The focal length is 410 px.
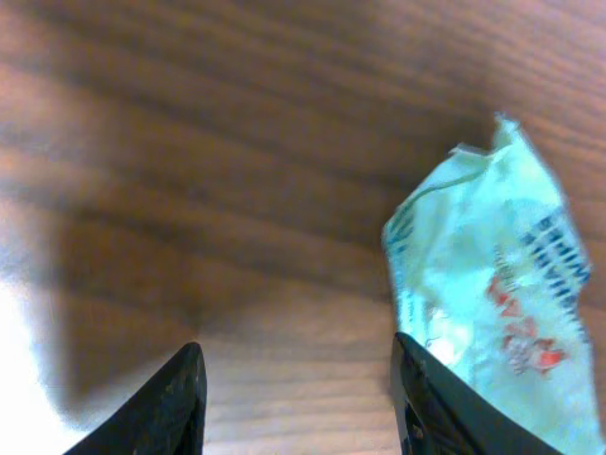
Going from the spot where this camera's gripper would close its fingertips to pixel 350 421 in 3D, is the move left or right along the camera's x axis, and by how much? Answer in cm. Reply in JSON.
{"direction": "right", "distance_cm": 1.8}

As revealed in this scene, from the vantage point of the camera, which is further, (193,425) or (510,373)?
(510,373)

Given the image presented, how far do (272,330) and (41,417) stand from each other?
5.9cm

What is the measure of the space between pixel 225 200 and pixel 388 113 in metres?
0.058

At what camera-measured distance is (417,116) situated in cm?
13.1

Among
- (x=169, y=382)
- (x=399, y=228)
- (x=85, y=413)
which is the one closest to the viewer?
(x=169, y=382)

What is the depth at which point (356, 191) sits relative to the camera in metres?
0.124

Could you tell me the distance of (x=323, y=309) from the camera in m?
0.122

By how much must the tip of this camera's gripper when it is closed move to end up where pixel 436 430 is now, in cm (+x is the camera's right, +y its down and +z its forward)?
(2.6, -0.1, -2.6)

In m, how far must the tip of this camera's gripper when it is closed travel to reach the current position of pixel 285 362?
0.024

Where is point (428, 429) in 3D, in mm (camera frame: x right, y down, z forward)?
(22, 35, 72)

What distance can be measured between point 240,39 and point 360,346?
0.313 feet

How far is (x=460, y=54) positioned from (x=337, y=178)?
0.062m

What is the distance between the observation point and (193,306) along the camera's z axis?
106 mm

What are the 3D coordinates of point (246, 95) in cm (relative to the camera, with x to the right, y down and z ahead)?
(-1.5, -3.5, 10.8)

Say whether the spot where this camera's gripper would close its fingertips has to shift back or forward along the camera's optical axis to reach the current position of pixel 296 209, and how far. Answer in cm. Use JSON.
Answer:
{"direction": "forward", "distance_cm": 2.1}

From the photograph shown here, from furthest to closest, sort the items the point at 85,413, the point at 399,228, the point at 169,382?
the point at 399,228 > the point at 85,413 > the point at 169,382

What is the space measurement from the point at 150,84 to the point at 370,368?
0.104 metres

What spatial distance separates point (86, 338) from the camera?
9.6cm

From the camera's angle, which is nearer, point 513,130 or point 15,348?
point 15,348

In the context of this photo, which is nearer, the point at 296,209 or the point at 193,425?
the point at 193,425

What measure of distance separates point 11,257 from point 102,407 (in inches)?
1.66

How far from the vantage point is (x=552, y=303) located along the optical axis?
0.132 metres

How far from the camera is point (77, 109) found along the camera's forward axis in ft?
0.303

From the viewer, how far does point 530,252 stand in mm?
128

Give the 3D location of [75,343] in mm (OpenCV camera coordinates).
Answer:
(-54, 28, 95)

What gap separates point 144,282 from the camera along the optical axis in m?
0.101
